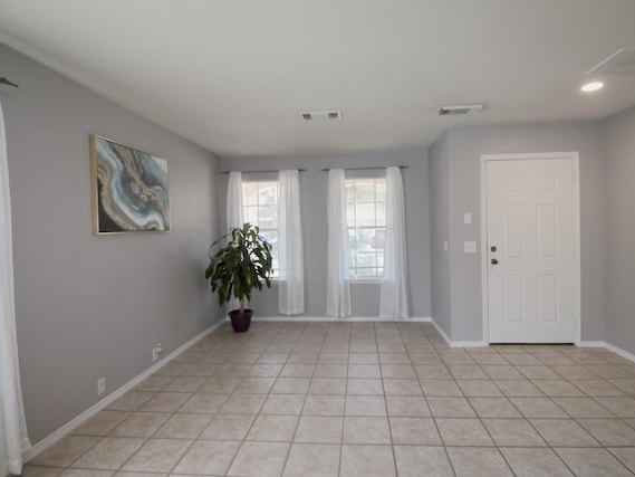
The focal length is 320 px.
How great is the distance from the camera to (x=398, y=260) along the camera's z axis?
14.9 ft

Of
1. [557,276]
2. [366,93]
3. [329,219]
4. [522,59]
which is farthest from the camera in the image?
[329,219]

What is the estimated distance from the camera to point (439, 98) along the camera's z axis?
2712 mm

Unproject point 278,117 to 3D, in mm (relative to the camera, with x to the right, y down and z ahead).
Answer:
(-382, -1203, 3175)

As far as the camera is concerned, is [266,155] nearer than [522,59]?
No

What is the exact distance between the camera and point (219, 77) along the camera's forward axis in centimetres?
233

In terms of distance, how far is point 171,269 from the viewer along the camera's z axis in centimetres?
356

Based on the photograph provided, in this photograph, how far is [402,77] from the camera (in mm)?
2318

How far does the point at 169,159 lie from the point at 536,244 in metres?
4.20

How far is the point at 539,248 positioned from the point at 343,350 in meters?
2.49

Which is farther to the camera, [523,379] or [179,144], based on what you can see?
[179,144]

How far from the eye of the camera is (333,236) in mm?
4685

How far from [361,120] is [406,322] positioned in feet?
9.58

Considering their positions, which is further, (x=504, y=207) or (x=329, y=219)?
(x=329, y=219)

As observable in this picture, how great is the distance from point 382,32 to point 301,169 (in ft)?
10.0

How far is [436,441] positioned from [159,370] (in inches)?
105

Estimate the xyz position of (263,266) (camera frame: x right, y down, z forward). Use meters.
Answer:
(-0.73, 0.38, 4.38)

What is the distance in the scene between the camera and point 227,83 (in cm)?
242

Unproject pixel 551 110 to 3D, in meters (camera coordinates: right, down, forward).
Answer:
(2.29, -1.25, 2.99)

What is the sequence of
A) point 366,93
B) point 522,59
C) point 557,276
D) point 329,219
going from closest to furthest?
point 522,59, point 366,93, point 557,276, point 329,219

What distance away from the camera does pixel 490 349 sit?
346 cm

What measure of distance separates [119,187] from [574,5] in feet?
10.9

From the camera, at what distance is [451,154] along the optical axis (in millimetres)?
3505
